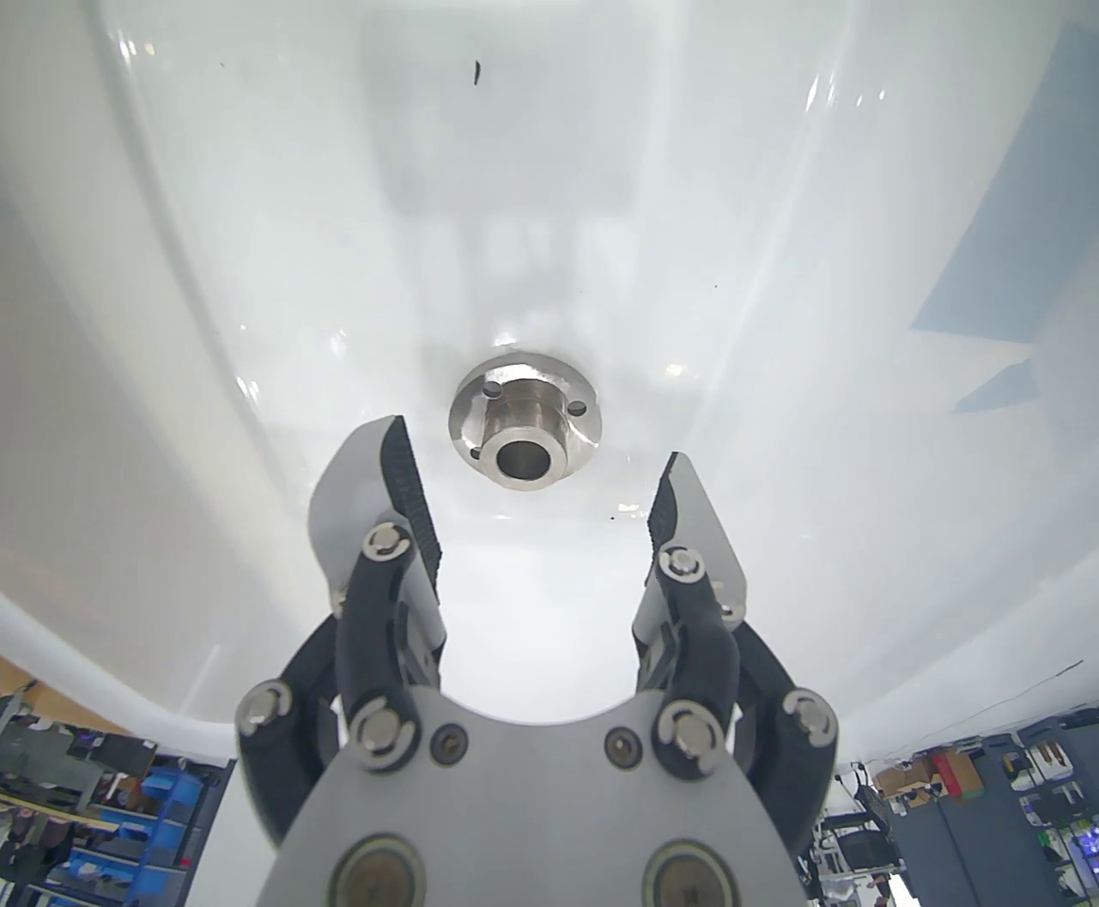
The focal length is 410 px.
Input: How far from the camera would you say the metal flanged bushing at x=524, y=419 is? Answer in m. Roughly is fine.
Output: 0.13m.
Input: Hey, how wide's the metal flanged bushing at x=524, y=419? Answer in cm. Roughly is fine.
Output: 5cm.
